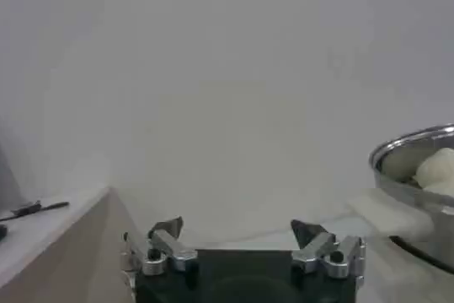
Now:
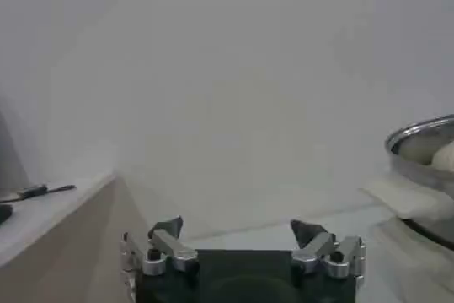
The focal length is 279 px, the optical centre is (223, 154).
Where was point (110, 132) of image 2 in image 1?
[104, 146]
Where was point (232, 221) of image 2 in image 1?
[226, 232]
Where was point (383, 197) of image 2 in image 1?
[367, 215]
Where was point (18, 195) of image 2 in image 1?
[13, 213]
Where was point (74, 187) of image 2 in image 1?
[68, 204]
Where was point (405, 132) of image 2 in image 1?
[388, 147]
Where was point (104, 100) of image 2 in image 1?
[96, 115]
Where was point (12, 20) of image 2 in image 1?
[3, 39]
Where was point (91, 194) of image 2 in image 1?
[85, 210]
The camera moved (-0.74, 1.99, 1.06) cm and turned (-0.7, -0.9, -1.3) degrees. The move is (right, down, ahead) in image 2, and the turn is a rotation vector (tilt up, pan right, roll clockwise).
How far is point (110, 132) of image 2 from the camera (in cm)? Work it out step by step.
In image 1: (104, 146)
Lens distortion: small
With the camera's turn undone = (104, 146) rotated by (0.7, 0.9, 1.3) degrees = (109, 140)
Shift in y = 140 − 132 = 8 px, too small to triangulate
Depth ≈ 63.4 cm
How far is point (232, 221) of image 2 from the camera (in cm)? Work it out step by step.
In image 1: (226, 232)
Lens distortion: small
With the camera's turn undone = (226, 232) rotated by (0.7, 0.9, 1.3) degrees = (229, 228)
Shift in y = 228 − 221 = 7 px, too small to triangulate
Depth ≈ 67.6 cm
